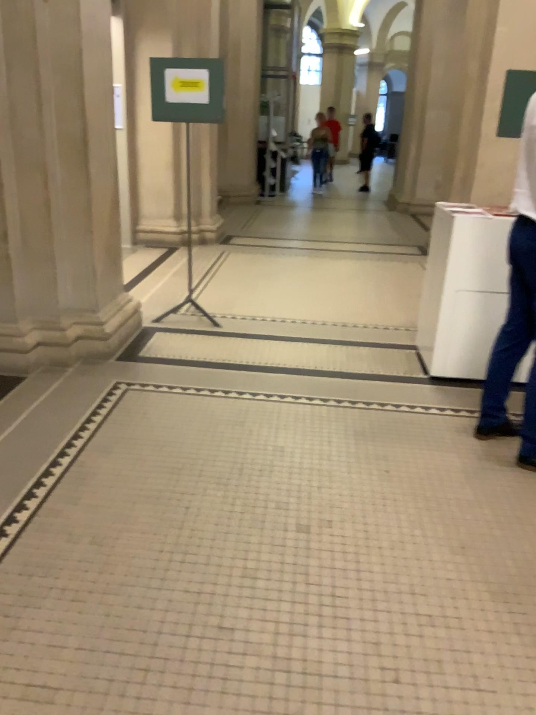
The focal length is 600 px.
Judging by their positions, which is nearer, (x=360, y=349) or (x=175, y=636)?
(x=175, y=636)

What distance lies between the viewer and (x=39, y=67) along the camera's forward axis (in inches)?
126

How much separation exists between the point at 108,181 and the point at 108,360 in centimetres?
110

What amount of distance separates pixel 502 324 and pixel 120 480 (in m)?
1.99

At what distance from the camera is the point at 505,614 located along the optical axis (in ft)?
6.23

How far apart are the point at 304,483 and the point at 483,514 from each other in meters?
0.73

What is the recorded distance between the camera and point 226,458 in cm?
273

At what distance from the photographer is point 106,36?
3.43 meters

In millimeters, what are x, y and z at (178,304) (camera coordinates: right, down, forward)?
(-705, -361, 4805)

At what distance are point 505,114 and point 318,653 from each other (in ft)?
11.9

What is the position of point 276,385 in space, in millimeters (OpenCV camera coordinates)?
(55, 208, 3494)

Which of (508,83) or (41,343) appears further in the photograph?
(508,83)

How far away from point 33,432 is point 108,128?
1883mm

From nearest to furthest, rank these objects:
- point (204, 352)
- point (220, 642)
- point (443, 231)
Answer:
point (220, 642) < point (443, 231) < point (204, 352)

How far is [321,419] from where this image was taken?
10.3ft

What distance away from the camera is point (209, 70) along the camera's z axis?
13.5ft

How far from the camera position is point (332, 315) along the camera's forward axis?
471 cm

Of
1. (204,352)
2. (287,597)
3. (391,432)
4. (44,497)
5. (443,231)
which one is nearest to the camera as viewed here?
(287,597)

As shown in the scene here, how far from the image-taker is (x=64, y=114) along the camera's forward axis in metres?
3.37

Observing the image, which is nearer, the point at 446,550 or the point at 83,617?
the point at 83,617

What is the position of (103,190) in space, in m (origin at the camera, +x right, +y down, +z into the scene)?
(-1.00, -0.97, 3.66)

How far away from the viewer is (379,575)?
2041 mm

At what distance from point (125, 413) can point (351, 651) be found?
68.9 inches
